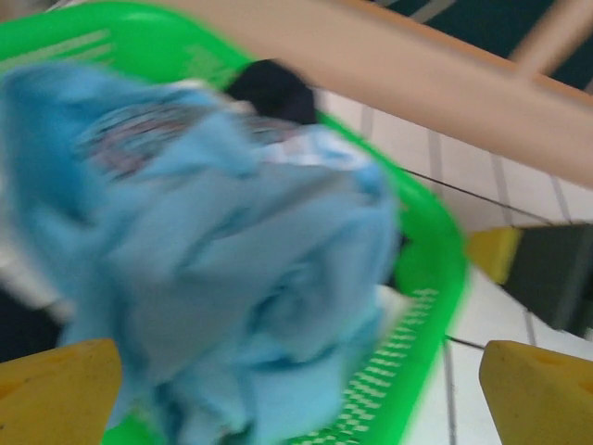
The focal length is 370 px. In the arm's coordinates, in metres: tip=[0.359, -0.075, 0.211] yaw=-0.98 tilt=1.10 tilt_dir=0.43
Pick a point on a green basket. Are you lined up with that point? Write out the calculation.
Green basket: pixel (153, 44)
Spot straight below the gripper: (234, 415)
Gap right in the image ≈ -0.102 m
Gap up in the image ≈ 0.300 m
Image right, in the arm's axes = (cos(yaw), sin(yaw)) = (cos(-0.98), sin(-0.98)) = (0.557, -0.830)
Image up, in the arm's axes = (-sin(yaw), cos(yaw)) = (0.830, 0.557)
Move = gap right × image right + gap up × image up = -0.102 × (0.557, -0.830) + 0.300 × (0.830, 0.557) = (0.192, 0.252) m
Goal = tip + move = (0.359, -0.075) + (0.192, 0.252) = (0.551, 0.177) m
Distance to move = √(0.192² + 0.252²) = 0.317 m
Lined up (within 0.02 m)? 0.317 ≥ 0.02, so no
